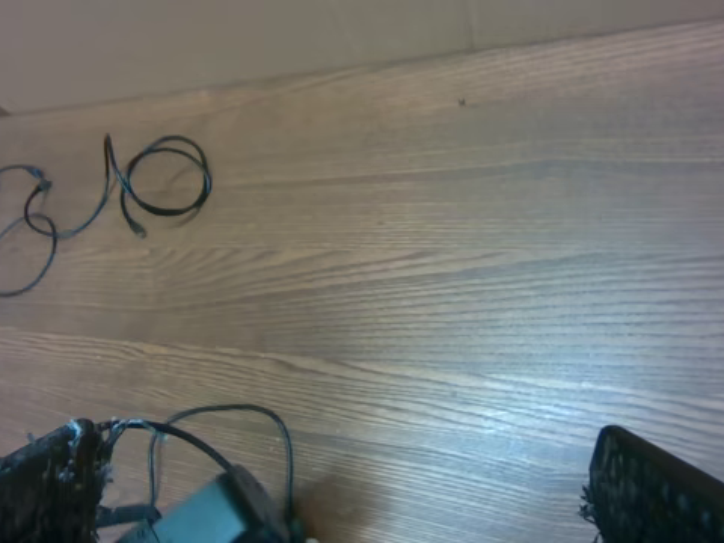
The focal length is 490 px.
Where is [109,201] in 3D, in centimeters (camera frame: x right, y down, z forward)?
(-36.3, -10.1, 69.6)

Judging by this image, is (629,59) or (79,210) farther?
(79,210)

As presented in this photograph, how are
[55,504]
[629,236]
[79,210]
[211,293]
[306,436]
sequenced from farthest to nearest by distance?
[79,210] → [211,293] → [306,436] → [629,236] → [55,504]

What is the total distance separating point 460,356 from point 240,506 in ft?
0.833

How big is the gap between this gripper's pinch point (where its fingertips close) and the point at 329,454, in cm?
40.2

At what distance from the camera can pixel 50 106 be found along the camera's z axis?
2.695 feet

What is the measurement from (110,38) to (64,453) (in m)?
0.726

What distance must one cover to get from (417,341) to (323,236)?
6.50 inches

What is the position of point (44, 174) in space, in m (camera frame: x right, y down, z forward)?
(-0.508, -0.156, 0.770)

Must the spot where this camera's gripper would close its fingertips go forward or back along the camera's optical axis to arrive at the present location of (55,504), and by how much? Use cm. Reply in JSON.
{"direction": "back", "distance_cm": 1.7}

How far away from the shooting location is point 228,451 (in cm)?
50.5

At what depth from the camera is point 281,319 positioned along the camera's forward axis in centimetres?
53.8

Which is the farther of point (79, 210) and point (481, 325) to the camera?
point (79, 210)

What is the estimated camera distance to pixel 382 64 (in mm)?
619

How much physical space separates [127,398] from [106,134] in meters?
0.418

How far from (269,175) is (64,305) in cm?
33.3

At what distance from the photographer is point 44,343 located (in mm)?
643

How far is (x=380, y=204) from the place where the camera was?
547 millimetres

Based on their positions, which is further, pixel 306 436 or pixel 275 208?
pixel 275 208

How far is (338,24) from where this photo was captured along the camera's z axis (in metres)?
0.575

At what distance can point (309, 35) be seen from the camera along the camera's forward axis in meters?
0.596

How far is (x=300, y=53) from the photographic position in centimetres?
62.5

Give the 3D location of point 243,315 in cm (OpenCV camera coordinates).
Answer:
(-13.4, 5.0, 55.6)

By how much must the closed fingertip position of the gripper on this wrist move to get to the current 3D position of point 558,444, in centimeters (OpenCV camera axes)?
(16.6, 11.0, 31.5)

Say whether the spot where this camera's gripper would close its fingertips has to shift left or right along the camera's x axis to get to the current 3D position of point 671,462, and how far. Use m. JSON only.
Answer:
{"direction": "right", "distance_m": 0.050}

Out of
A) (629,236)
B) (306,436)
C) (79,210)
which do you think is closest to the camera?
(629,236)

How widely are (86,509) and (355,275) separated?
444 millimetres
